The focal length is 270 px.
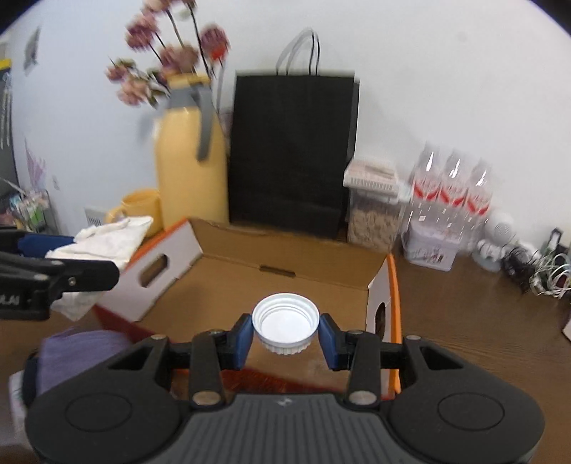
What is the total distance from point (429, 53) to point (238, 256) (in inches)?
22.47

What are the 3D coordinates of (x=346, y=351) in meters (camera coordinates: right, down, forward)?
(0.023, 0.036, 0.096)

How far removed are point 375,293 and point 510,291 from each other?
35.1 cm

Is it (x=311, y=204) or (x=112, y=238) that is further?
(x=311, y=204)

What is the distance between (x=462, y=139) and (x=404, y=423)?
0.597 metres

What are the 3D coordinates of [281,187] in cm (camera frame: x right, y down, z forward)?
(-0.9, -14.3, 52.9)

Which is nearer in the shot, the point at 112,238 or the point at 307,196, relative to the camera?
the point at 112,238

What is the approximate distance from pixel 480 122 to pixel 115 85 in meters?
1.110

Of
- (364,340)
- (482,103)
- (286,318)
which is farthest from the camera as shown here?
(482,103)

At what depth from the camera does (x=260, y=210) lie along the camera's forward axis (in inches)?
22.37

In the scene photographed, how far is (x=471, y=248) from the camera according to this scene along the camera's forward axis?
1.656 feet

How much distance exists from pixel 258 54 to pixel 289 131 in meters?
0.252

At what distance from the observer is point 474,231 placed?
0.472 meters

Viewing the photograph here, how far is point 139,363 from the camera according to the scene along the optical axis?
0.075 m

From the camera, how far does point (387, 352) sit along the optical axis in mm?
89

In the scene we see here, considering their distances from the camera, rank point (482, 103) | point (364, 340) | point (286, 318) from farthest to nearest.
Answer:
1. point (482, 103)
2. point (286, 318)
3. point (364, 340)

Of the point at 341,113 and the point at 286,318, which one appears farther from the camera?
the point at 341,113

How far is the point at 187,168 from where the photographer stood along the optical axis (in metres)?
0.419

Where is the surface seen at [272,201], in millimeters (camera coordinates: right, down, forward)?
(-28, -118, 549)

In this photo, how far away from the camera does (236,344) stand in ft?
0.325

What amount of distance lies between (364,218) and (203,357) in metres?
0.450

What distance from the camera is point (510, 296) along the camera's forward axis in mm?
389

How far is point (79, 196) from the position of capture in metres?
1.023
